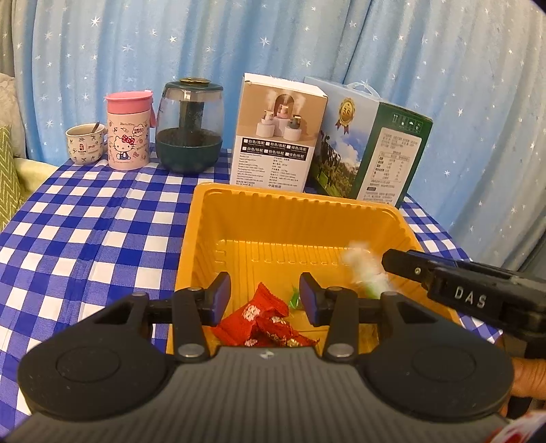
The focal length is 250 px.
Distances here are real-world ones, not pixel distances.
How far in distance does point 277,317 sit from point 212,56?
0.640 m

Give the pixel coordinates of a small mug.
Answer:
(84, 143)

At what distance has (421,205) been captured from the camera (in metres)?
0.771

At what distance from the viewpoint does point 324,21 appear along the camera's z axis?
438 mm

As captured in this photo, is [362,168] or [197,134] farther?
[197,134]

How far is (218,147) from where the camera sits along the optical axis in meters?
0.443

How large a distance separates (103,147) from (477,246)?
1299 millimetres

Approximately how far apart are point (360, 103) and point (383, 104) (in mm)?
43

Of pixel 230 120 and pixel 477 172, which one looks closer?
pixel 230 120

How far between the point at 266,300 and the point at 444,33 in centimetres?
81.4

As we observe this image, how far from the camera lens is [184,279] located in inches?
7.23

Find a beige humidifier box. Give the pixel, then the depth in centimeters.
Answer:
(273,136), 39.3 centimeters

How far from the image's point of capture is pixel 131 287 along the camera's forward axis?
234mm

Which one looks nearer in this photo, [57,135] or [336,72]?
[336,72]

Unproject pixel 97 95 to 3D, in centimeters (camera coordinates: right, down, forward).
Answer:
(-55.0, -39.3, 63.1)

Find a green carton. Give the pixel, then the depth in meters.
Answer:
(369, 147), 0.334 meters

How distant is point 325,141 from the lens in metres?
0.443

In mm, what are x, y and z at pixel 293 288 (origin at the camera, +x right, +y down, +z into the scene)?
(30, 80, 273)

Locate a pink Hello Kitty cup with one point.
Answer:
[128, 131]

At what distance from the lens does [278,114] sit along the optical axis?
372 millimetres

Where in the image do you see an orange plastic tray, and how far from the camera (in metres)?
[293, 208], 0.305 metres

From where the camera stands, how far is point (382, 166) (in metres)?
0.359

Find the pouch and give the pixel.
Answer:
[363,269]
